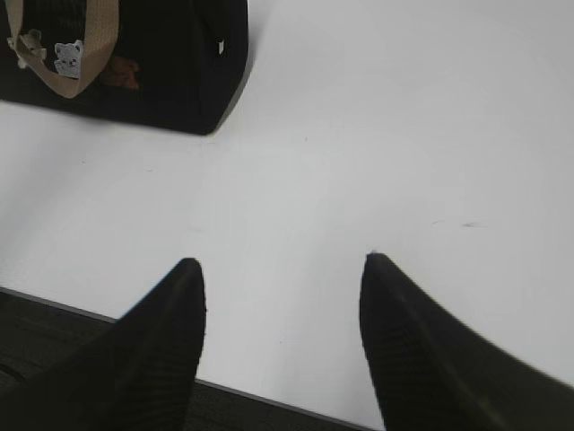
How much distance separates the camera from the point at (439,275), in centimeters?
roughly 32.8 centimeters
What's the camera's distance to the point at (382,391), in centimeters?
roughly 10.3 centimeters
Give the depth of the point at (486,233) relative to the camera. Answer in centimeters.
roughly 34.7 centimeters
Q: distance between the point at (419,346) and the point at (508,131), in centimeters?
roughly 37.8 centimeters
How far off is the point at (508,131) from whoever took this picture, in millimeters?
roughly 402 millimeters
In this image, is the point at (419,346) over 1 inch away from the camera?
yes
